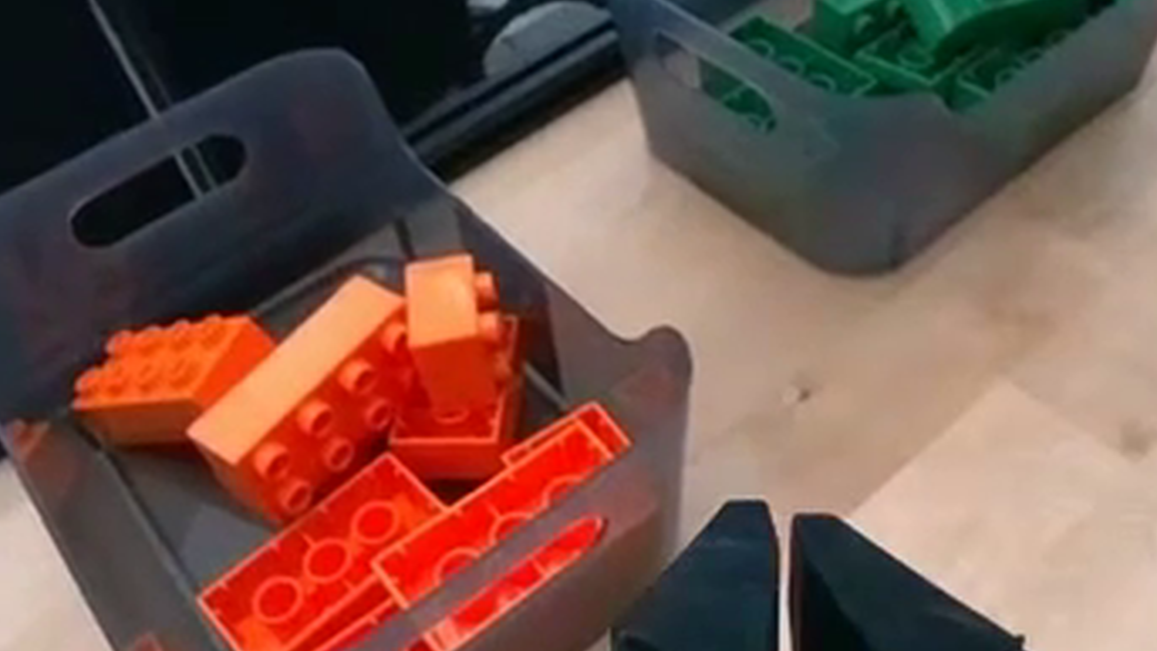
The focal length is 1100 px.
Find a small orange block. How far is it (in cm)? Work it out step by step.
Position in the image: (463, 335)
Opposite edges: (453, 259), (468, 406)
Span in the image = sqrt((468 - 453)**2 + (406 - 259)**2) = 148 px
Physical span ~ 4.2 cm
Depth = focal length * physical span / span in the image = 1100 * 4.2 / 148 = 31.2 cm
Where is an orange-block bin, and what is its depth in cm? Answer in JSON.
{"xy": [298, 602], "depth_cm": 28.6}
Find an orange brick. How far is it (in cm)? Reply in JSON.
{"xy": [446, 440], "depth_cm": 31.6}
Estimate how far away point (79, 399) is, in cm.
34.4
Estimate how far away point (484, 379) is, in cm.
30.9
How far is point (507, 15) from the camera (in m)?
1.736
